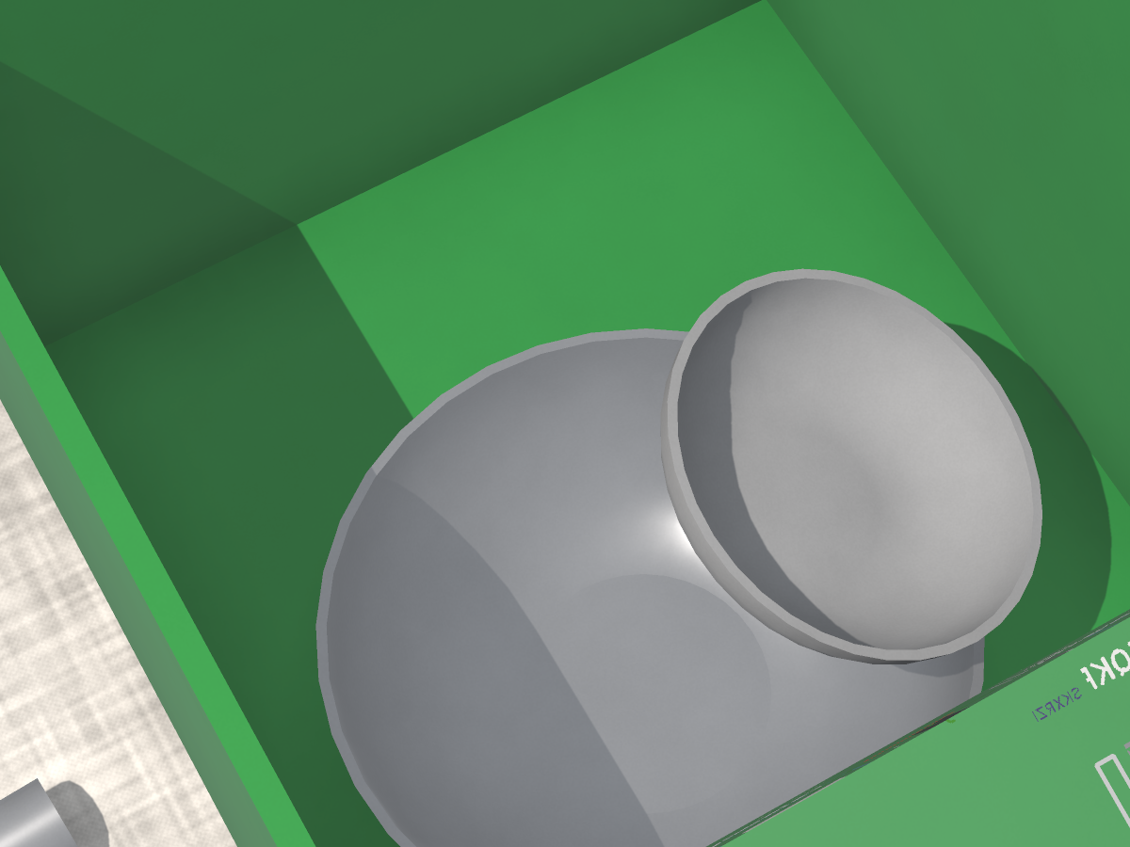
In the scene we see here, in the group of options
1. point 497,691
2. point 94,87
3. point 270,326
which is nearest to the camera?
point 94,87

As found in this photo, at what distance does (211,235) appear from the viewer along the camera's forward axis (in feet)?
2.805

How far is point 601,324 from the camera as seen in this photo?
2.827 feet

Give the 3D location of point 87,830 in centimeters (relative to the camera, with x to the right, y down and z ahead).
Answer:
(-14.3, 12.1, 79.3)

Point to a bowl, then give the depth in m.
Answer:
(573, 630), 0.812 m

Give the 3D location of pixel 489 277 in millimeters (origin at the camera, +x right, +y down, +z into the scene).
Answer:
(-25, -48, 869)

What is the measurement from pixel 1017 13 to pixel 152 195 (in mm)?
268

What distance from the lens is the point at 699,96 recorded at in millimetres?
899

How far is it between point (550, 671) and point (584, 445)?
7.0cm

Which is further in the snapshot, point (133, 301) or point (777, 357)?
point (133, 301)

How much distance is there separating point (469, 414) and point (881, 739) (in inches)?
6.12

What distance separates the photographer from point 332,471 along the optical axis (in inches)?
33.04

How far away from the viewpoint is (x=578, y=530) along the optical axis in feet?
2.698

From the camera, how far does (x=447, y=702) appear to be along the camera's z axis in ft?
2.609

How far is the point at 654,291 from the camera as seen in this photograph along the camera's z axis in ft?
2.844

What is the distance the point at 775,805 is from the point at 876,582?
0.080 m

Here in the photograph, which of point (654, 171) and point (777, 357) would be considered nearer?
point (777, 357)

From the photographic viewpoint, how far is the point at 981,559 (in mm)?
754
